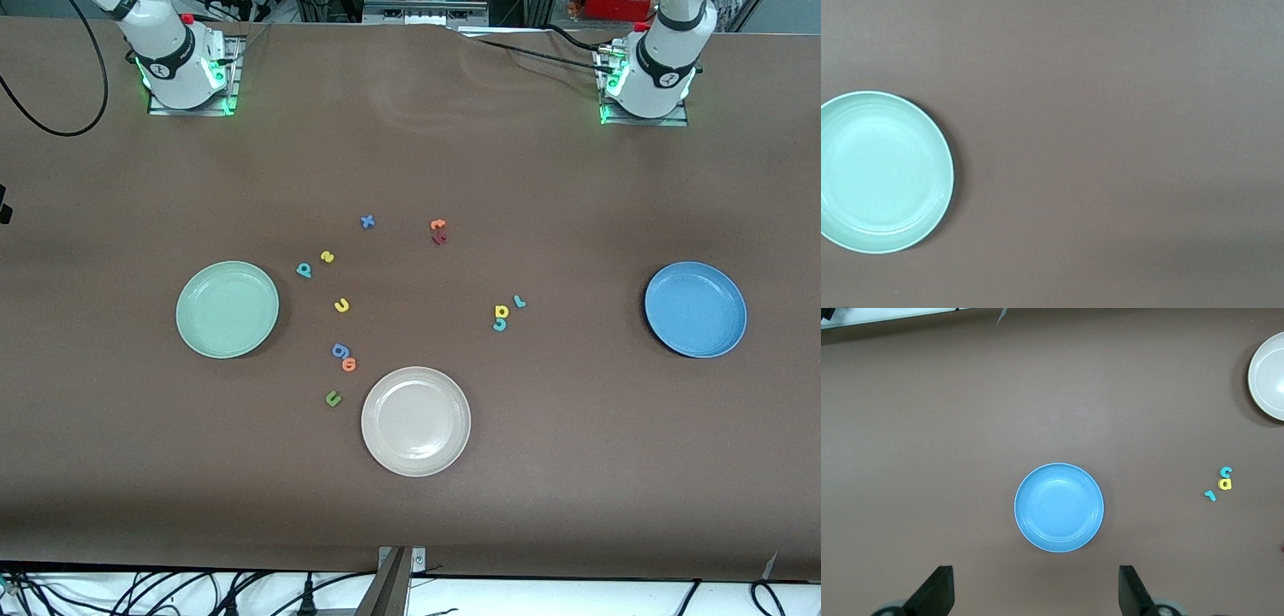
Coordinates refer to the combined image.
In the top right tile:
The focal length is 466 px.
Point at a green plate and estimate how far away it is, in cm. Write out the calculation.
Location: (871, 170)
Edge pixels: (871, 91), (871, 253)
Size in the image = 253 - 91 = 162 px
Actual size ≈ 19.9 cm
Distance from the camera = focal length × actual size / size in the image = 466 × 19.9 / 162 = 57.2 cm
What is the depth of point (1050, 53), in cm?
55.4
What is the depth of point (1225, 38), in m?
0.55
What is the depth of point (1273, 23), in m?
0.54
